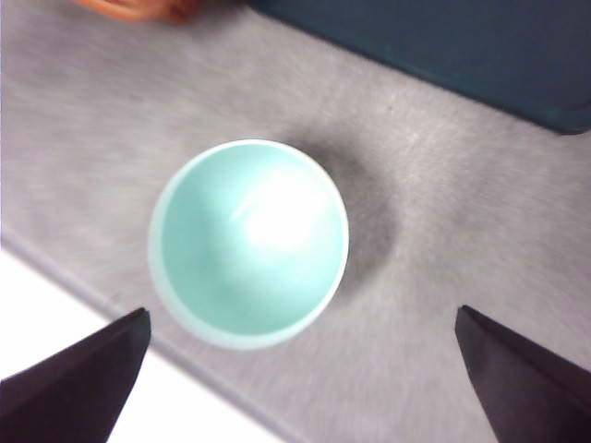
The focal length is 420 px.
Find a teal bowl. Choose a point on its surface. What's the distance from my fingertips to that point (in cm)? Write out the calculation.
Where the fingertips would meet: pixel (306, 320), depth ≈ 12.3 cm
Teal bowl: pixel (250, 242), depth ≈ 29.3 cm
Ahead = object depth − fingertip depth = 29.3 − 12.3 = 17.0 cm
Right of the fingertips ≈ -3.8 cm
Down from the fingertips ≈ -1.4 cm
Total distance = √(ahead² + right² + down²) = √(17.0² + (-3.8)² + (-1.4)²) = 17.5 cm
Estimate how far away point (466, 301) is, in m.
0.26
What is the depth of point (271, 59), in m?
0.31
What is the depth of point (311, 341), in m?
0.28
